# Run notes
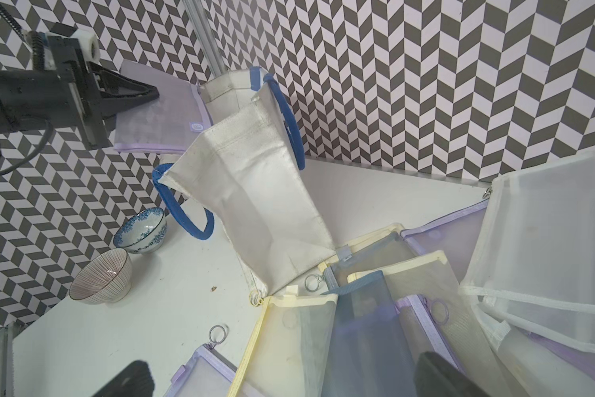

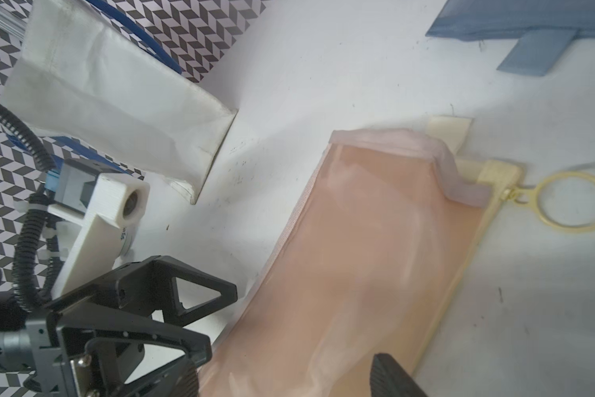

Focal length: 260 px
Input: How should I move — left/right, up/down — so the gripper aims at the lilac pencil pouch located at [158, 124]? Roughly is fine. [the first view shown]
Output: left by 14 centimetres, up by 4 centimetres
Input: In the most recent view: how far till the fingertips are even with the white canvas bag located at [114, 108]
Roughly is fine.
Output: approximately 30 centimetres
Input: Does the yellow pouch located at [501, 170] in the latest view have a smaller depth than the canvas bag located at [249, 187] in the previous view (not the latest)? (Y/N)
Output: Y
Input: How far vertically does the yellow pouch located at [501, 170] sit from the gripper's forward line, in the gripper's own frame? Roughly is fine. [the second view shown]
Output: up by 5 centimetres
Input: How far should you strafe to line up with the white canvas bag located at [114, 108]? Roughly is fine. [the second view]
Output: left by 20 centimetres
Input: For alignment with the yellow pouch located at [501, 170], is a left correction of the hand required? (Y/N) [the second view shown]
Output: N
